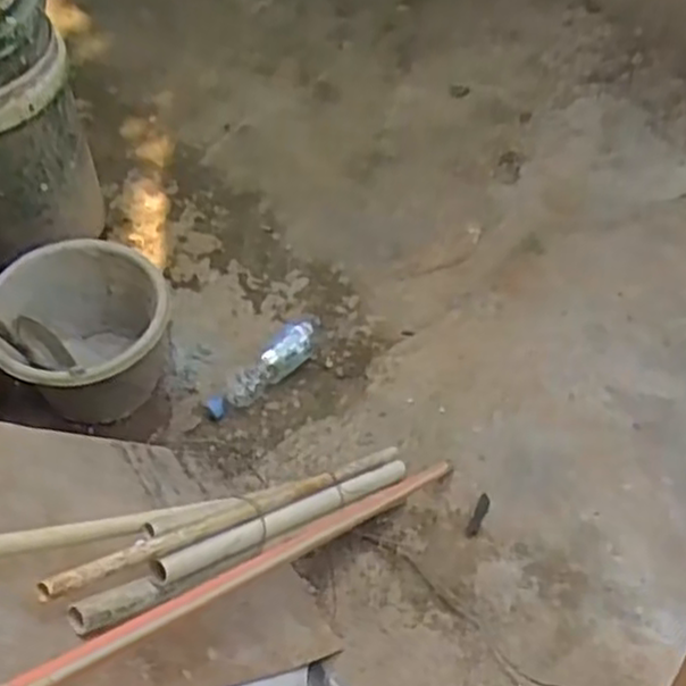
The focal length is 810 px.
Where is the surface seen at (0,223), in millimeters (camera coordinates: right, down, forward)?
(-658, -218, 1592)

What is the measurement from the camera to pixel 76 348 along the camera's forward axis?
5.110ft

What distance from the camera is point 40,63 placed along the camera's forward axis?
4.767 ft

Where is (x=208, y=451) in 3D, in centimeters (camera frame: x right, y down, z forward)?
(-22.9, 18.7, 135.1)

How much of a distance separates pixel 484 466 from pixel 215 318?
60.5 centimetres

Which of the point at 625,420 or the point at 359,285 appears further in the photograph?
the point at 359,285

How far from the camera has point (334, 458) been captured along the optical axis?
4.495ft

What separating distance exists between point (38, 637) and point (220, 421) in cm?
71.2

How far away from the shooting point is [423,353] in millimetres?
1517

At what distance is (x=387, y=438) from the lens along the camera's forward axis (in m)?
1.396

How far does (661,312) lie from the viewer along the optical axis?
5.291 ft

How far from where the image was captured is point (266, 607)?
109.6cm

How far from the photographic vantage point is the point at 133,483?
1115 millimetres

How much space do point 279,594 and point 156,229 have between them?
3.050 ft

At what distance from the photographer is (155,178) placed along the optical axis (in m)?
1.913

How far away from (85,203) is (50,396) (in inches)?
20.10

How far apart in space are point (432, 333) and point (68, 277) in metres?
0.670

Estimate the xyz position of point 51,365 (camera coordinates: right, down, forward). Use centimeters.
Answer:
(-47.4, 4.1, 131.1)

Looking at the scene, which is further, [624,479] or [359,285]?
[359,285]

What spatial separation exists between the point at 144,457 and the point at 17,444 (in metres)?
0.256
